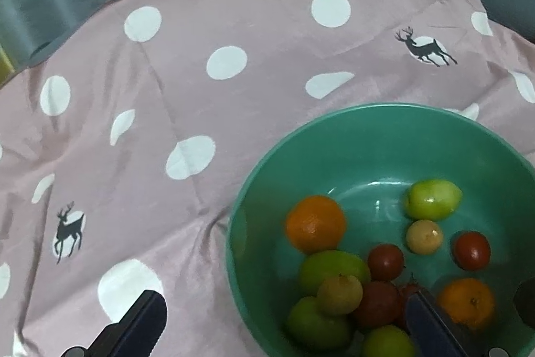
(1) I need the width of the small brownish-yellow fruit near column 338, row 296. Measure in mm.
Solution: 27 mm
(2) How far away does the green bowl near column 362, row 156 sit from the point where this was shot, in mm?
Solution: 235 mm
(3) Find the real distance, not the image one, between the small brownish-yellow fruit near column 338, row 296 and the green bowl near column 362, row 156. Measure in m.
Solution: 0.123 m
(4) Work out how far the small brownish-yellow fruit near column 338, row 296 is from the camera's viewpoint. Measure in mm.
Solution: 161 mm
